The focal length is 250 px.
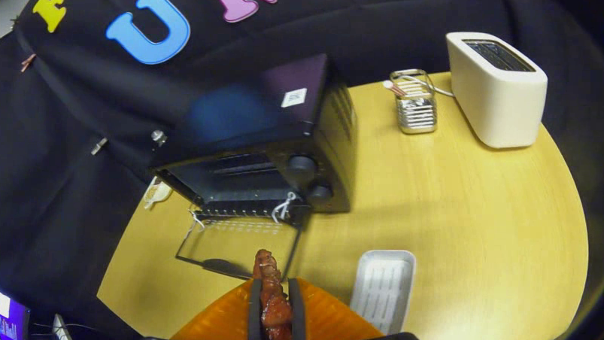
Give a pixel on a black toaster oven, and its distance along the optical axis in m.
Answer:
(265,143), 0.277 m

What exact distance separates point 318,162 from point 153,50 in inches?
31.14

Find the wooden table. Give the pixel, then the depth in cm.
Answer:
(461, 217), 29.6 cm

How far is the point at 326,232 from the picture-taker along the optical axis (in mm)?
376

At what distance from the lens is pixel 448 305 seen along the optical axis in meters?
0.22

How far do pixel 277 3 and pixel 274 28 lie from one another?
0.10 meters

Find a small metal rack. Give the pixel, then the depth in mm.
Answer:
[414, 101], 403 mm

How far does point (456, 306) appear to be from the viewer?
0.21 metres

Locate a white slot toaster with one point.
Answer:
(496, 90)

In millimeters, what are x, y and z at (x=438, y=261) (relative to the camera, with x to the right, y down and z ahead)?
(187, 135, 272)

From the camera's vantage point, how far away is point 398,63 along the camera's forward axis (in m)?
0.64

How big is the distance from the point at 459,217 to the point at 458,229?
21 mm

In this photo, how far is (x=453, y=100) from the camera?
0.45 meters

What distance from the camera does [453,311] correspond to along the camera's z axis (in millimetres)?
213

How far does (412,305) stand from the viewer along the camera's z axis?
0.804ft

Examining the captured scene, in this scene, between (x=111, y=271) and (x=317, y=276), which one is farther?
(x=111, y=271)

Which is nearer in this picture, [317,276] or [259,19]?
[317,276]

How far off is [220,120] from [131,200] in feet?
3.38

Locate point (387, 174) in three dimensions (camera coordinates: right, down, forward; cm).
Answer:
(14.7, 0.7, 40.3)

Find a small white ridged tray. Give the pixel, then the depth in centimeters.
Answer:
(383, 286), 26.2 centimeters

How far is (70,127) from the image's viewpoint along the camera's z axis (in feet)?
2.75

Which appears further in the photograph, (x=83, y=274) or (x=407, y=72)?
(x=83, y=274)
